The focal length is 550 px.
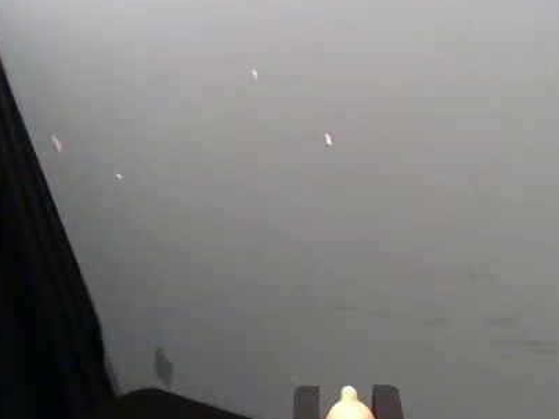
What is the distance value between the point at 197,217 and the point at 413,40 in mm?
389

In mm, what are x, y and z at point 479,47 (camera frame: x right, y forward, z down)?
(151, 404, -122)

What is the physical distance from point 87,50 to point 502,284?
2.167 ft

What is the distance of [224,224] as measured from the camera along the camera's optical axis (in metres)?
0.690

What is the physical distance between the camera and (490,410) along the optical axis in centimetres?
47.6

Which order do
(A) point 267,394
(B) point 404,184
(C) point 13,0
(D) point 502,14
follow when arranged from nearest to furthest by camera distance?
(D) point 502,14, (B) point 404,184, (A) point 267,394, (C) point 13,0

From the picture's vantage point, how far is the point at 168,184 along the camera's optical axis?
2.482 feet

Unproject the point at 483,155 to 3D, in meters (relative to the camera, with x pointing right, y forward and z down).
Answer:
(0.162, 0.423, -0.043)

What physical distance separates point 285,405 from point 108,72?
0.518m

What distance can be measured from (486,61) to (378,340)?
0.295 m

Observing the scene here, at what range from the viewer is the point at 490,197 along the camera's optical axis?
0.427 m

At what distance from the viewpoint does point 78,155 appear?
0.926 metres

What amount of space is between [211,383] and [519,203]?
0.569 m

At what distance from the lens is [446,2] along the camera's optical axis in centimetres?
41.4

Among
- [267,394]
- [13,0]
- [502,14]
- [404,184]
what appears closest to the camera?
[502,14]

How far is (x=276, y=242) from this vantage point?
62.9cm

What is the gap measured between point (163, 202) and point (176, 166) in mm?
70

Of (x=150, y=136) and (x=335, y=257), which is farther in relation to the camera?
(x=150, y=136)

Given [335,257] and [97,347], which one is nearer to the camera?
[335,257]

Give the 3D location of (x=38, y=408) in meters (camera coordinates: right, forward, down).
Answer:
(-0.441, 1.014, 0.366)

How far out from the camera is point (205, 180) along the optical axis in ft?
2.280

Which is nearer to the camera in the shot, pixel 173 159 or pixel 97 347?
pixel 173 159

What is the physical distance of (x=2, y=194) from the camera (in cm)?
101.1
